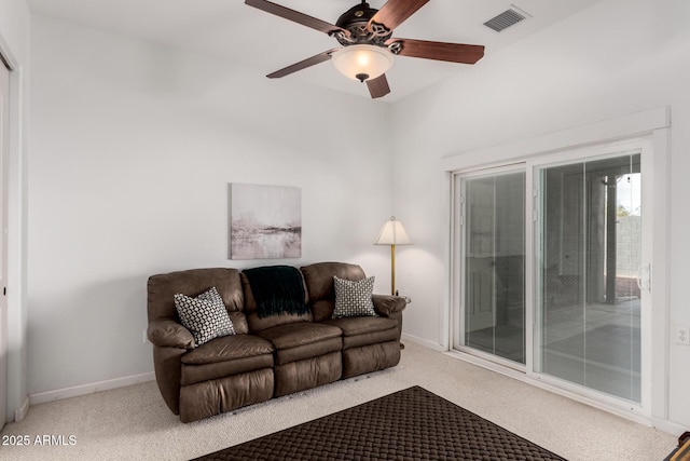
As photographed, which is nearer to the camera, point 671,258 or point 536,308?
point 671,258

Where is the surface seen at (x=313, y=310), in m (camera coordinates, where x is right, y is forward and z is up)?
(-0.32, 3.93, -0.81)

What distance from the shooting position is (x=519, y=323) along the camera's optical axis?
12.2 ft

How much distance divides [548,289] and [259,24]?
342cm

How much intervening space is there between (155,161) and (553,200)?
3.64 metres

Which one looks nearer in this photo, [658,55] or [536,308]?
[658,55]

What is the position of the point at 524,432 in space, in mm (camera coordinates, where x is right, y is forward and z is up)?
(1215, 2602, -1365)

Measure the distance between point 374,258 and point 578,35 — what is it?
3114mm

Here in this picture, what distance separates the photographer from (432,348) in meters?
4.48

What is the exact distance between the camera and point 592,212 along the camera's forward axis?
3.13 metres

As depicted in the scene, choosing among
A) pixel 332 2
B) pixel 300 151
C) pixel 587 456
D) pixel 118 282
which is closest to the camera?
pixel 587 456

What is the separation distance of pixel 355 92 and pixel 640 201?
3.21 meters

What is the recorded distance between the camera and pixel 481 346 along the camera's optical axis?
163 inches

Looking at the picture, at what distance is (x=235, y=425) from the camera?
2.69 m

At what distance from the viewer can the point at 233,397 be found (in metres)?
2.80

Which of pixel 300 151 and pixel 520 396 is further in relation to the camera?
pixel 300 151

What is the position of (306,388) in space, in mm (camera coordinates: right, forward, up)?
(-316, 3174, -1300)

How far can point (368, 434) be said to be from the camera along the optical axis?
2.21 meters

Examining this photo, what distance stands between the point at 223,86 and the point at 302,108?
916 millimetres

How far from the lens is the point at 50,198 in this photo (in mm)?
3131

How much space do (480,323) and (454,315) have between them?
32 centimetres

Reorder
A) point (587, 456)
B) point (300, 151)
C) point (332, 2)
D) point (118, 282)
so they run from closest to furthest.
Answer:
point (587, 456) < point (332, 2) < point (118, 282) < point (300, 151)

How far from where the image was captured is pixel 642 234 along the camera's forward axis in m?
2.82
